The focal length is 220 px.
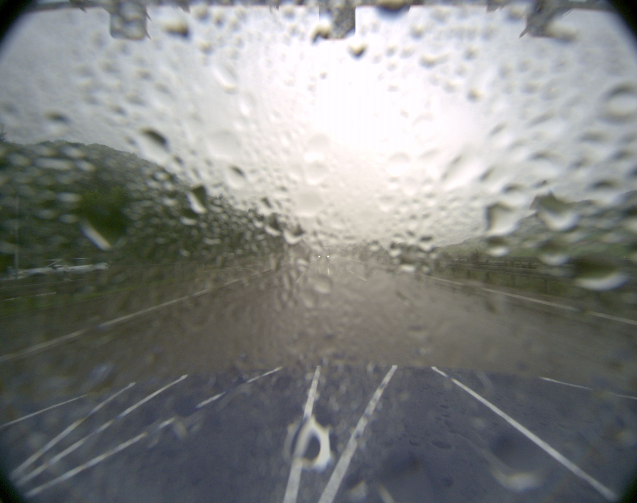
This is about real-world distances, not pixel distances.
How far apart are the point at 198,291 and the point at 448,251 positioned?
64149mm

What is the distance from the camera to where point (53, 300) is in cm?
867

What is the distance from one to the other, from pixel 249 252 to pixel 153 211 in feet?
74.4

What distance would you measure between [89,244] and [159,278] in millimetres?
38851

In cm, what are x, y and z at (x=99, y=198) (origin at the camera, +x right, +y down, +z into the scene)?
(-3936, -986, 3989)

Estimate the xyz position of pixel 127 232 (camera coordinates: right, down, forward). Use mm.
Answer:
(-32152, -3519, 37368)

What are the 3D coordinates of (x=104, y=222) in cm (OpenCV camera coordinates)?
(-3493, -504, 3633)

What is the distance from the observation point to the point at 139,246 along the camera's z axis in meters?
38.4

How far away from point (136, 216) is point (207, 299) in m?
48.1

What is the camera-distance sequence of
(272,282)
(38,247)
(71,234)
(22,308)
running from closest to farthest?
(22,308)
(272,282)
(38,247)
(71,234)

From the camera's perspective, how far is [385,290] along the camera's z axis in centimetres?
929

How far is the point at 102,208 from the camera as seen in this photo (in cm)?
4115

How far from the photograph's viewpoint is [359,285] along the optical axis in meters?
10.6

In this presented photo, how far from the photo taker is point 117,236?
127ft

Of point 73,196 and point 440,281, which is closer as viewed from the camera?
point 440,281

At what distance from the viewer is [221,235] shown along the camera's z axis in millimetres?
45769

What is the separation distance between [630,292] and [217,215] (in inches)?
2110

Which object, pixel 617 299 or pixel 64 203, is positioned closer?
pixel 617 299

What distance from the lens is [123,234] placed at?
40.1 metres

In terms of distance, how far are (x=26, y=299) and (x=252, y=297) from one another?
6.52 metres

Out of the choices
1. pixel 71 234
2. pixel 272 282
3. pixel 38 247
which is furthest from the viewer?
pixel 71 234

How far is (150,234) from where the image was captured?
132 feet

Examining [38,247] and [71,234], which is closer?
[38,247]
